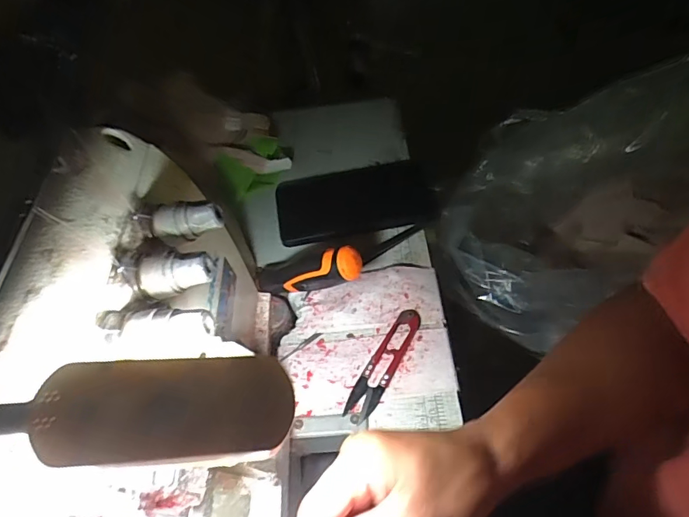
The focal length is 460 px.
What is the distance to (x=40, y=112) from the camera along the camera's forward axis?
18.63 inches

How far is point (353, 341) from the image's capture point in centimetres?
39.8

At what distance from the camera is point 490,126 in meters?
0.662

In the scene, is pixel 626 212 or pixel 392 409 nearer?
pixel 392 409

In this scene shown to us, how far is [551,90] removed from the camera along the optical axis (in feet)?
2.089

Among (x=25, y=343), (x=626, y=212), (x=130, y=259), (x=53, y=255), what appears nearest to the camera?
(x=25, y=343)

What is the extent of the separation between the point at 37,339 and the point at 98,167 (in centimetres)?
9.2

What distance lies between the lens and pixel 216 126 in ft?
1.520

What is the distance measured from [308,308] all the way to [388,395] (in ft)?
0.342

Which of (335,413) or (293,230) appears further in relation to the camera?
(293,230)

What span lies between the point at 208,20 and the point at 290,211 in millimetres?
250

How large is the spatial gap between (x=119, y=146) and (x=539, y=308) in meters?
0.368

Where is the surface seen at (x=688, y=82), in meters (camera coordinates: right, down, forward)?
(0.368, -0.189, 0.496)

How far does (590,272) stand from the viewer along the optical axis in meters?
0.423

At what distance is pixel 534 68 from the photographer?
0.584 meters

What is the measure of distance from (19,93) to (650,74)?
25.59 inches

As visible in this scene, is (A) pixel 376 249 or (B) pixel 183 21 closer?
(A) pixel 376 249

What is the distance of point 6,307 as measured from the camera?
0.585 feet

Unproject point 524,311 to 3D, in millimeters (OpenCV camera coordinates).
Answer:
(170, 50, 436)

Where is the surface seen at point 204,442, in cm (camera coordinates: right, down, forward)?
(-4.3, 5.7, 14.3)

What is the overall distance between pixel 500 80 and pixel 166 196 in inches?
18.23

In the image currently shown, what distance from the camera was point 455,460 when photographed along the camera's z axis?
0.737 ft

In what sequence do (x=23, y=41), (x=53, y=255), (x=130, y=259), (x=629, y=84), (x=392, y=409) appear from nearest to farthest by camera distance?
(x=53, y=255) < (x=130, y=259) < (x=392, y=409) < (x=23, y=41) < (x=629, y=84)
